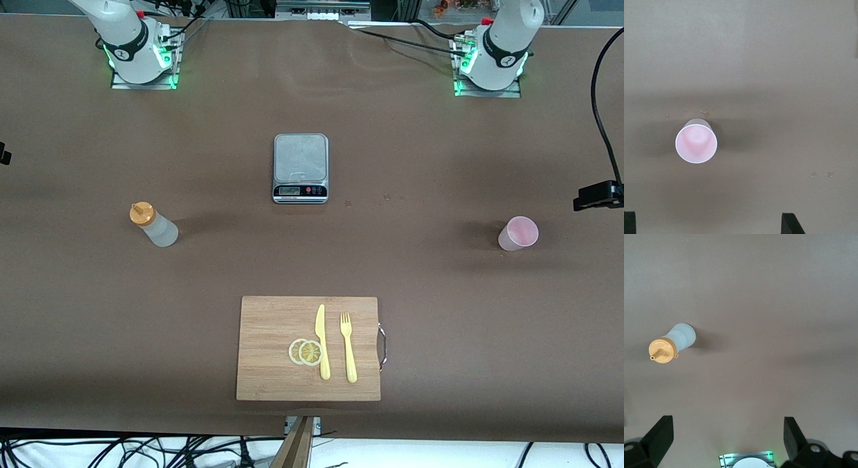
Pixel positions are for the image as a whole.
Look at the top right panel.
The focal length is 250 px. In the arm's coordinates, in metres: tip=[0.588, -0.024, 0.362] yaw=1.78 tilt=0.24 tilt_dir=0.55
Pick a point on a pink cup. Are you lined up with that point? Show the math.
Pink cup: pixel (696, 142)
Spot straight below the gripper: (705, 101)
Gap right in the picture ~ -0.022 m
Gap up in the picture ~ -0.075 m
Picture right, in the arm's axes = (cos(yaw), sin(yaw)) = (cos(1.78), sin(1.78)) = (-0.208, 0.978)
Picture up, in the arm's axes = (-sin(yaw), cos(yaw)) = (-0.978, -0.208)
Move = gap right * picture right + gap up * picture up = -0.022 * (-0.208, 0.978) + (-0.075) * (-0.978, -0.208) = (0.078, -0.006) m
Goal = tip + move = (0.588, -0.024) + (0.078, -0.006) = (0.666, -0.030) m
Distance to move = sqrt(0.078**2 + (-0.006)**2) = 0.078 m
Lined up (within 0.02 m)? 0.078 >= 0.02, so no
